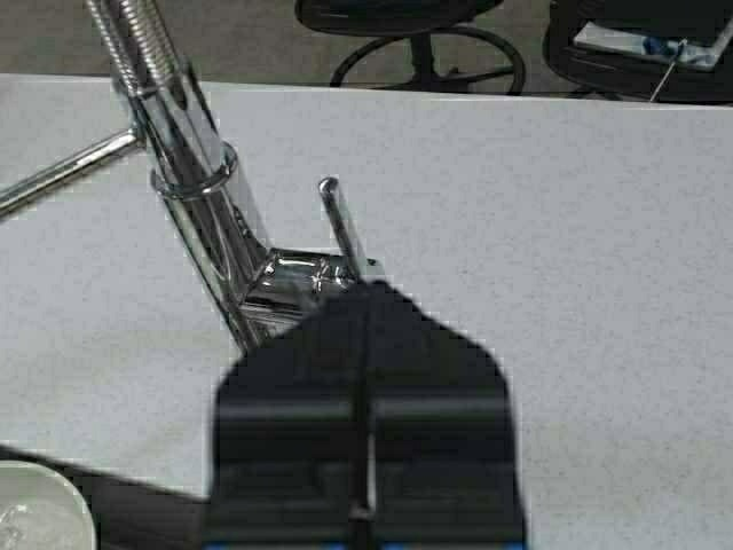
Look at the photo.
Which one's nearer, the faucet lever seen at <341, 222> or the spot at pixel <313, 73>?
The faucet lever seen at <341, 222>.

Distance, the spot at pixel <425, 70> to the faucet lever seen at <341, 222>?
1547 millimeters.

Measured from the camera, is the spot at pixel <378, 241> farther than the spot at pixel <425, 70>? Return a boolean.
False

